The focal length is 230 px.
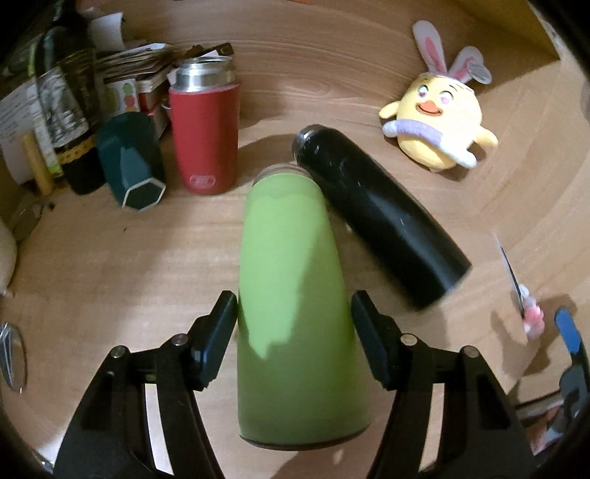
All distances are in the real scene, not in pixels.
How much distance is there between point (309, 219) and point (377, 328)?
2.92 inches

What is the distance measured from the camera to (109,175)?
152 mm

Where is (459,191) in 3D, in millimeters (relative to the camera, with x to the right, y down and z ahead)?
(310, -92, 340)

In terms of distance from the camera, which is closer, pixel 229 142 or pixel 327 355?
pixel 327 355

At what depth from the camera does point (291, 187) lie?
0.15 metres

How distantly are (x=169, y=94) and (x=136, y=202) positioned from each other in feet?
0.33

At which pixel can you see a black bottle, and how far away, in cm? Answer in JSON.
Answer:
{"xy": [380, 221], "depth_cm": 17.0}

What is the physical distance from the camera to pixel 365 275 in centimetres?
19.1

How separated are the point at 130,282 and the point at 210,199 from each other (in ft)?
0.36

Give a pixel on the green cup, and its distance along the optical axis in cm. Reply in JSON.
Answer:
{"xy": [295, 295], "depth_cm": 10.3}

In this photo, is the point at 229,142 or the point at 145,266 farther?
the point at 229,142

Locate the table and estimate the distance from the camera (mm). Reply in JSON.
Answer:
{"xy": [111, 258], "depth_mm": 150}

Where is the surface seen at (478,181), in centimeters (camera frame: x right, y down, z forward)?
(34.2, -10.9, 31.3)

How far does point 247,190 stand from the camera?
0.743 feet

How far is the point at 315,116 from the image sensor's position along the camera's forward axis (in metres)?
0.37

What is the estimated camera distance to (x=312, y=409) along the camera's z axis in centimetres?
7.1

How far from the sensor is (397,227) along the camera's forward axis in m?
0.16

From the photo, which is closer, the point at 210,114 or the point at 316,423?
the point at 316,423

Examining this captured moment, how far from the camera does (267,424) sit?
2.70 inches

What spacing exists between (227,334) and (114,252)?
5.79 inches
